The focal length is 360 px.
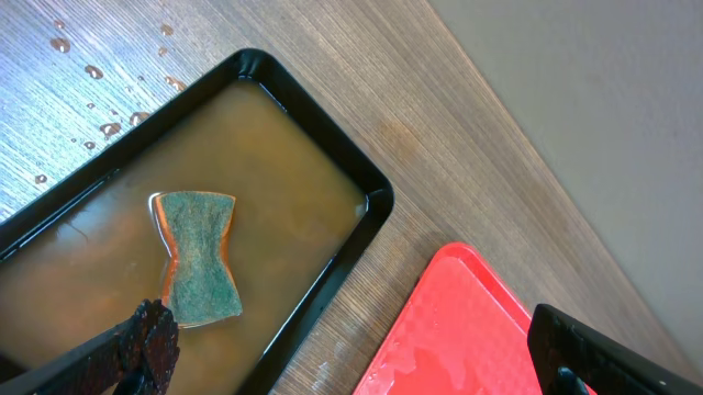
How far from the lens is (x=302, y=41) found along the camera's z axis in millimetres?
359

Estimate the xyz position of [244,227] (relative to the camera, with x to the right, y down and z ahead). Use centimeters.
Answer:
(-8.7, 2.3, 28.9)

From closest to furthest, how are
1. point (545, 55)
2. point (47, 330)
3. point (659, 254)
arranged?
point (47, 330), point (545, 55), point (659, 254)

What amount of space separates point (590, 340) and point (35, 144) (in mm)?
313

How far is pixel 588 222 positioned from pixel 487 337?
30.2 centimetres

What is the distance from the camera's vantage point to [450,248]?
0.39 m

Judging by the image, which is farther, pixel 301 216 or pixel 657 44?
pixel 657 44

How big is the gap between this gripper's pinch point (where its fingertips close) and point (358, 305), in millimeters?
248

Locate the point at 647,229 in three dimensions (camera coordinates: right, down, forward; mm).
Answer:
(435, 46, 518)

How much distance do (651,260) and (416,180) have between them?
443mm

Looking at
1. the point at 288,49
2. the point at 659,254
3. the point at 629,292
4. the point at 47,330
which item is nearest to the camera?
the point at 47,330

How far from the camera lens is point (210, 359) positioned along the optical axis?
25.8cm

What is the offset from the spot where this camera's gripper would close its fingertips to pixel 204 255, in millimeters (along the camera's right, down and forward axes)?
(-103, 6, 155)

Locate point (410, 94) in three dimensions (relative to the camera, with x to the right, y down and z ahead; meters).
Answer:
(0.069, -0.123, 0.420)

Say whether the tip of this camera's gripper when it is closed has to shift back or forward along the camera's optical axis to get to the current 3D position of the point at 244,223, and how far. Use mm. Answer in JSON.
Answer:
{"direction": "forward", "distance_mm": 195}

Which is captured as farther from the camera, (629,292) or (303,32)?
(629,292)

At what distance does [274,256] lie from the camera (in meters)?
0.30

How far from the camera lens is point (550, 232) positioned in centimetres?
51.1

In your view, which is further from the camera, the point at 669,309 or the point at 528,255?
the point at 669,309

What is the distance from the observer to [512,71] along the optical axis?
47.2 centimetres

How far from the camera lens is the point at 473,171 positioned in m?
0.45

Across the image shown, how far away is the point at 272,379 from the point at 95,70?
0.862 ft

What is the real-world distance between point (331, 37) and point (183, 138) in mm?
194

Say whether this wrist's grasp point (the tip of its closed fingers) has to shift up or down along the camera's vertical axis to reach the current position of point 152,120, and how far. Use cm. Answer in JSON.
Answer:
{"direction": "up", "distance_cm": 8.7}

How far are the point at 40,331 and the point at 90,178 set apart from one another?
98mm

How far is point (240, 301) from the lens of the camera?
0.26 m

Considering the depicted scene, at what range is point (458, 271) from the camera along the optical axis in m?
0.40
